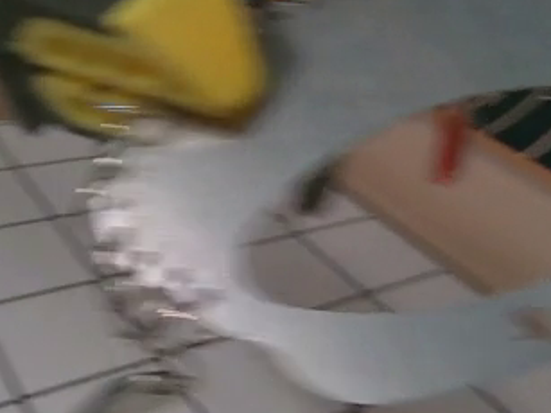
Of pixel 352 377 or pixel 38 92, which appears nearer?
pixel 352 377

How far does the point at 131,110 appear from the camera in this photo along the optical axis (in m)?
0.197

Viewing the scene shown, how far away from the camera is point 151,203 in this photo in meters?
0.183

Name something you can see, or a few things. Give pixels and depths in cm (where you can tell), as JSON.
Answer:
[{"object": "hoop", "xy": [395, 327]}, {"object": "keys", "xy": [113, 404], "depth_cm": 43.9}]

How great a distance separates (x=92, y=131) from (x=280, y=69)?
0.204 feet

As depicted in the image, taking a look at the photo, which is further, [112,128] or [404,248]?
[404,248]

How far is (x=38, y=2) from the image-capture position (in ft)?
0.575

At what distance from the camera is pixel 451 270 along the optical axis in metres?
0.667

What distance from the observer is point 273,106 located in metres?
0.192

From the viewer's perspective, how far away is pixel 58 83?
0.203 m

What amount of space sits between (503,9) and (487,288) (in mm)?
485

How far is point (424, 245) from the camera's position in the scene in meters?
0.699

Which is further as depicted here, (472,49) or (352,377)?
(472,49)

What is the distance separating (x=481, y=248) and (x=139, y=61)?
0.551m

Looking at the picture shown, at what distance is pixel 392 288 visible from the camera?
62.0 cm

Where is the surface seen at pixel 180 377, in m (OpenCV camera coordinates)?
(-0.064, 0.115, 0.464)

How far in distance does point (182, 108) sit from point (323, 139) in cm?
4.0

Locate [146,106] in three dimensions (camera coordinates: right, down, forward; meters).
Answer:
(-0.036, -0.027, 0.196)
